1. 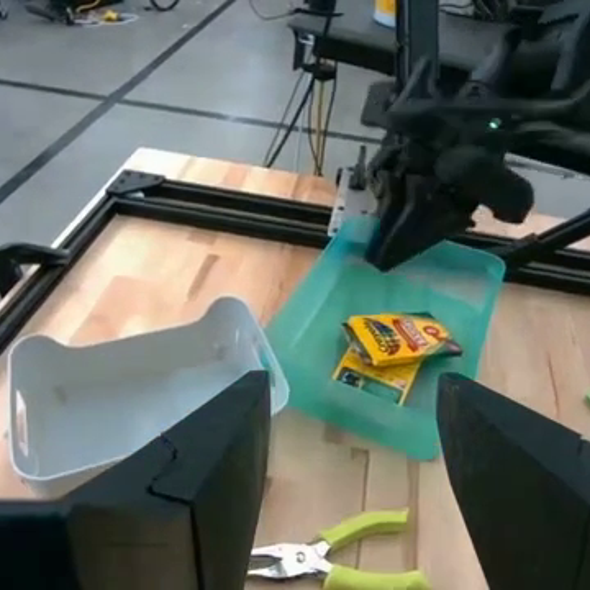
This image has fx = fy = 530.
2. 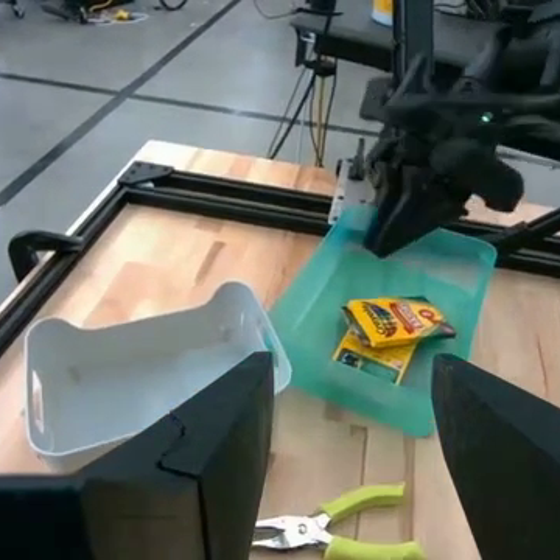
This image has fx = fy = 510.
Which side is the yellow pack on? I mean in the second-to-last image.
right

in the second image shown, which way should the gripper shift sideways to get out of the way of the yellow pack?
left

